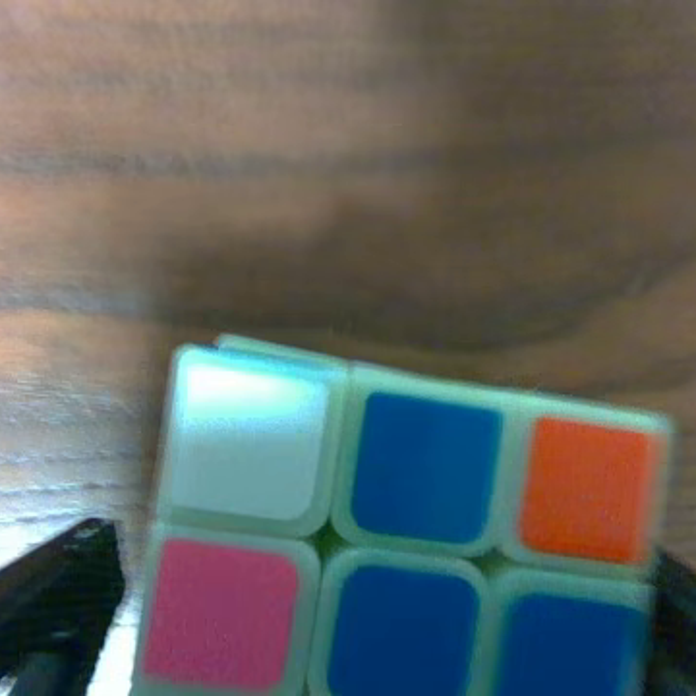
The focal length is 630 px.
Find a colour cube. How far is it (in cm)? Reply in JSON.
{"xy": [406, 524], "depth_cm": 6.6}
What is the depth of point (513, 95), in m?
0.128
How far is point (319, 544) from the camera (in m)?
0.065
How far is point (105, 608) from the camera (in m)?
0.088
